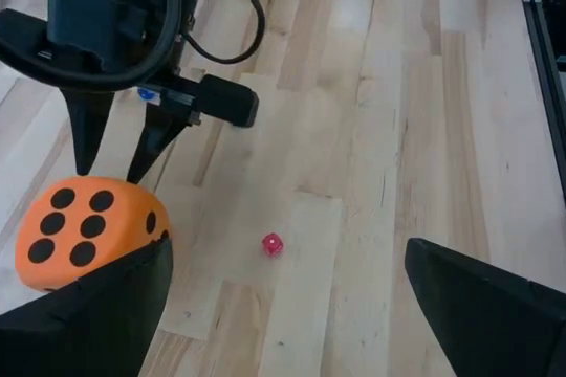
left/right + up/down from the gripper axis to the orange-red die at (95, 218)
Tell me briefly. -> Move the gripper 11.8 cm left and 3.6 cm down.
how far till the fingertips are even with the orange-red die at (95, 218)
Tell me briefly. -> I'd say 10.3 cm.
